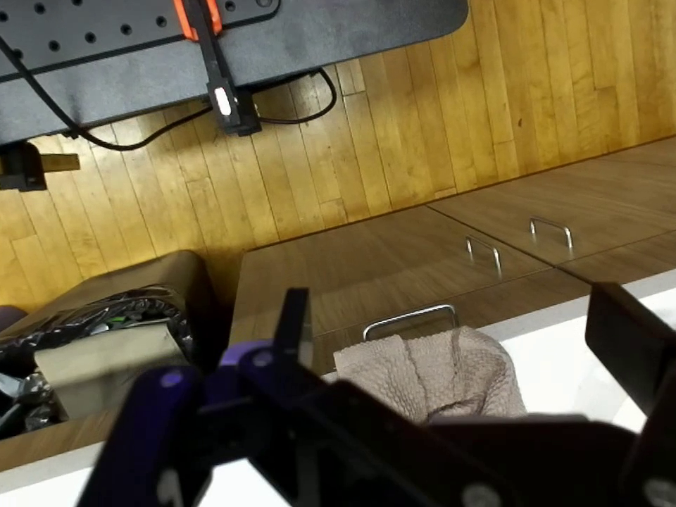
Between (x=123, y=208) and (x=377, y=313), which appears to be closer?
(x=377, y=313)

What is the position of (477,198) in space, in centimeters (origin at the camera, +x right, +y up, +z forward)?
(29.7, 11.6, 109.1)

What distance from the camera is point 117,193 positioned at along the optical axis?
1160 mm

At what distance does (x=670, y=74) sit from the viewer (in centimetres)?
125.9

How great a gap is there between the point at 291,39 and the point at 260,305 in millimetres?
458

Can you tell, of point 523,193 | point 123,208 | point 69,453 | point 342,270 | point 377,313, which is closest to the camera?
point 69,453

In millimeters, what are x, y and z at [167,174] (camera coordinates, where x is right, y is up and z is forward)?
(-379, 177, 1162)

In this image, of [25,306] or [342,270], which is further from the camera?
[25,306]

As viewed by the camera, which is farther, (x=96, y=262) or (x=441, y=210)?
(x=96, y=262)

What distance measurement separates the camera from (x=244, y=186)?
1.18 metres

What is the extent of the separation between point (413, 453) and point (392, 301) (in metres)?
0.58

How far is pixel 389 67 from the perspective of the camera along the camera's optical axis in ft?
3.82

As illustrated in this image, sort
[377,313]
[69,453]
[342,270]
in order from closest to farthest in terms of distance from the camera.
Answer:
[69,453] → [377,313] → [342,270]

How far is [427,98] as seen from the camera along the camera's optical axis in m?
1.19

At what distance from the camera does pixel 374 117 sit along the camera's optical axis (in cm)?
118.2

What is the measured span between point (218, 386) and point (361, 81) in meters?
1.13

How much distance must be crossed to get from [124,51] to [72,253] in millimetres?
918

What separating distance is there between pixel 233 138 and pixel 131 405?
3.662ft

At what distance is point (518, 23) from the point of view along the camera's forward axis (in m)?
1.18

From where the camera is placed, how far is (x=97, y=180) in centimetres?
115.2

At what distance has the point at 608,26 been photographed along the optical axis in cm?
121.0

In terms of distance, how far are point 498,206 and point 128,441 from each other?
0.97 metres

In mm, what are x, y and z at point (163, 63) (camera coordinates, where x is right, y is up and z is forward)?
(-130, 142, 388)
